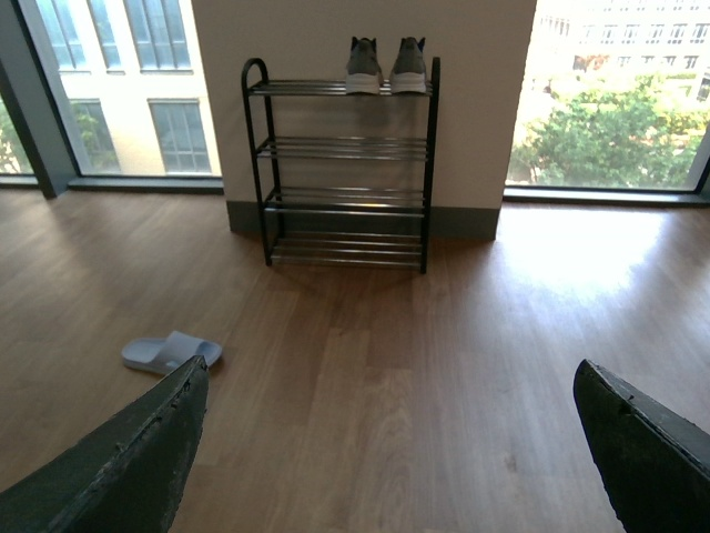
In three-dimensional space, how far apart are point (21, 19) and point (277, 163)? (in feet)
3.6
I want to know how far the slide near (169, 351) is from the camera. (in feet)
3.1
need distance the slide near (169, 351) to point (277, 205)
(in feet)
1.9
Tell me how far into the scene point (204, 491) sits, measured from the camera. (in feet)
2.3
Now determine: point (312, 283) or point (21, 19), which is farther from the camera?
point (21, 19)
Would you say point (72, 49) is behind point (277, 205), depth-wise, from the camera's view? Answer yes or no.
yes
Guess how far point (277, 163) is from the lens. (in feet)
4.4
